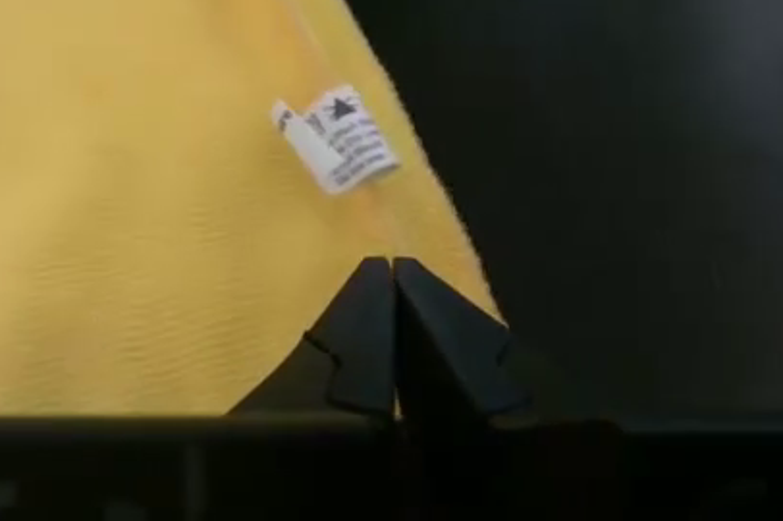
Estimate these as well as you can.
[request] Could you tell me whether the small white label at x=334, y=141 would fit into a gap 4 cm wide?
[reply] Yes.
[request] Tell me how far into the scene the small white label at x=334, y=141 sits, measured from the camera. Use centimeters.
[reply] 13.4
